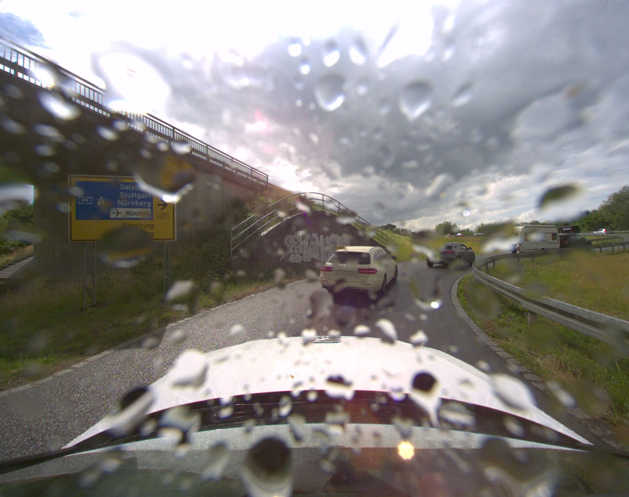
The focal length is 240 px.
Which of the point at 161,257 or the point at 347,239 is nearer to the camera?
the point at 161,257

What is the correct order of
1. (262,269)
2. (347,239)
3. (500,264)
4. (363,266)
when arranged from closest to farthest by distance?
(363,266)
(262,269)
(500,264)
(347,239)

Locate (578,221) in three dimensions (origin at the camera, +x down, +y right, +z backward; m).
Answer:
(-7.34, 75.95, -68.98)

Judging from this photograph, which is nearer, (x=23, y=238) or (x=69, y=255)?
(x=69, y=255)

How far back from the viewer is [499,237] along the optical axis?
70.4 ft

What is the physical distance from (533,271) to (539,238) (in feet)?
41.2

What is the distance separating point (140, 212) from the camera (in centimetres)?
661

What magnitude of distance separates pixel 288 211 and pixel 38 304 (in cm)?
1097

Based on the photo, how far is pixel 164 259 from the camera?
9.72 meters

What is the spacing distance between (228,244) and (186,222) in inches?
175

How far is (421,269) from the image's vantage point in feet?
43.6

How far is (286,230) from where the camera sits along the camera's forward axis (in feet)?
43.1

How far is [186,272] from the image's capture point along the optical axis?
8.84 metres

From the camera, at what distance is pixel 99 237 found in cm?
641

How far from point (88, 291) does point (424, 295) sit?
10.8 metres

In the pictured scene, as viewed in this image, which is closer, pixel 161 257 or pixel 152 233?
pixel 152 233

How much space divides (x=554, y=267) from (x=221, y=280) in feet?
56.7

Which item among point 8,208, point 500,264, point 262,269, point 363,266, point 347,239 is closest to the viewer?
point 363,266

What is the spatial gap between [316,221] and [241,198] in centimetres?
598

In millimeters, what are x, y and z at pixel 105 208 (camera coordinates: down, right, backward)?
(-1057, -5846, -6463)

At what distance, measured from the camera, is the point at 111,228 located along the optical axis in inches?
255

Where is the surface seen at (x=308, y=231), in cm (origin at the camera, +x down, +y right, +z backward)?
(-95, -67, -1473)

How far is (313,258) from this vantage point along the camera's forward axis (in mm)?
14952
